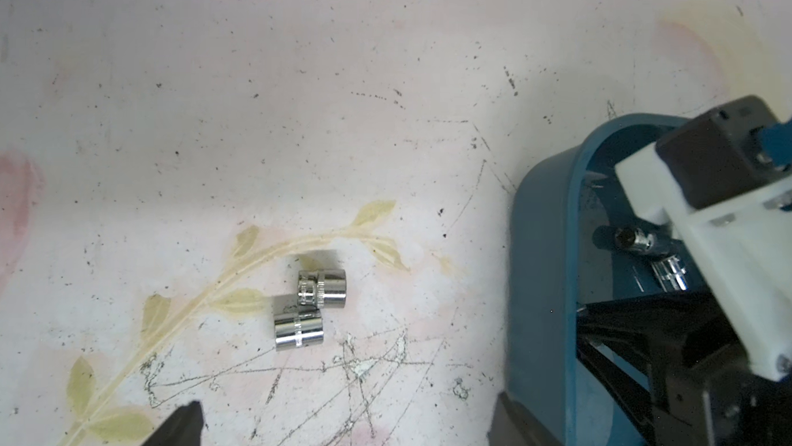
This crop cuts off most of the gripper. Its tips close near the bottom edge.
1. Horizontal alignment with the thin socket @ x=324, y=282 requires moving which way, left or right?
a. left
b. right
a
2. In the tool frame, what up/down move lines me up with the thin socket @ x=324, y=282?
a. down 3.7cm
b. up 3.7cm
a
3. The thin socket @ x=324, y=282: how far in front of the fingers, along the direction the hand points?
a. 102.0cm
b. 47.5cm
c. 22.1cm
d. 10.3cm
d
